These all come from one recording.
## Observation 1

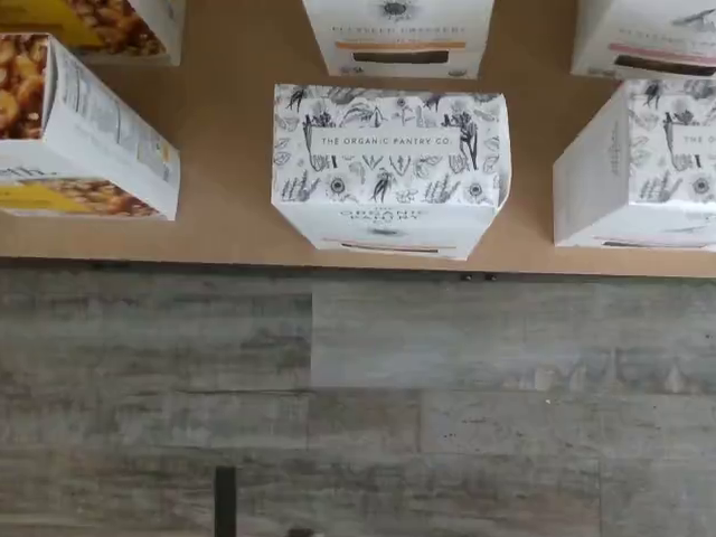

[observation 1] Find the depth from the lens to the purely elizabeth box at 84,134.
38.4cm

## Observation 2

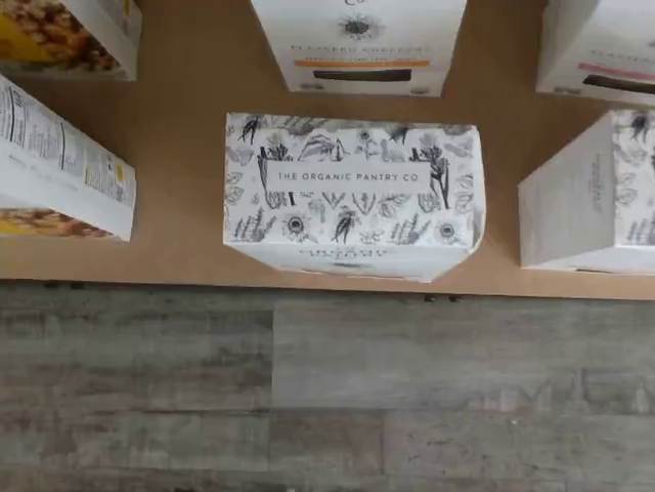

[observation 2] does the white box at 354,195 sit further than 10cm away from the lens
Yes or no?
yes

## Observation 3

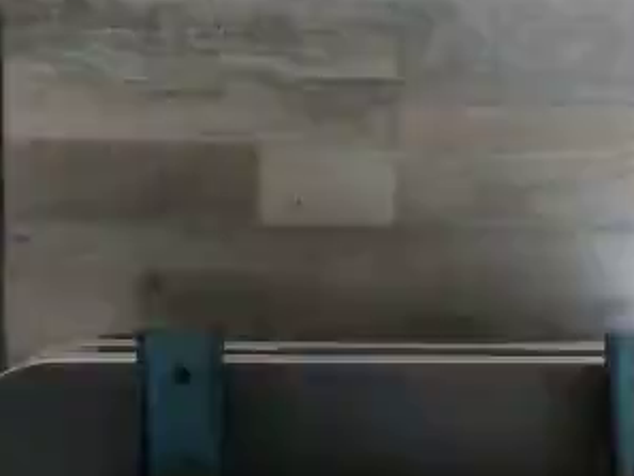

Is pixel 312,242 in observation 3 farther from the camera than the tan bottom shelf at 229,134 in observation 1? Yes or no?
yes

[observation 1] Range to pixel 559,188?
50.1cm

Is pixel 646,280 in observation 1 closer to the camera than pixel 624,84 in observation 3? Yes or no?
yes

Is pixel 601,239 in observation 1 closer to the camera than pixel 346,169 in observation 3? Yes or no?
yes

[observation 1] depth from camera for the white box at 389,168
34.6cm

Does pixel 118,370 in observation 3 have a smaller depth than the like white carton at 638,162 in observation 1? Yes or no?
no

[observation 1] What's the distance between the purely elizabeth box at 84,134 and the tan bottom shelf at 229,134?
17.4cm

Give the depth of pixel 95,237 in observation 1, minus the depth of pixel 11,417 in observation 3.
-13.1cm

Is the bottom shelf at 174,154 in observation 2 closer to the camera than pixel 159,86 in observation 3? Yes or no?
yes

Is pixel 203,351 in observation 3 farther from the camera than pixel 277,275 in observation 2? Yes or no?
yes

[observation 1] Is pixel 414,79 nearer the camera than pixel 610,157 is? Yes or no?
no

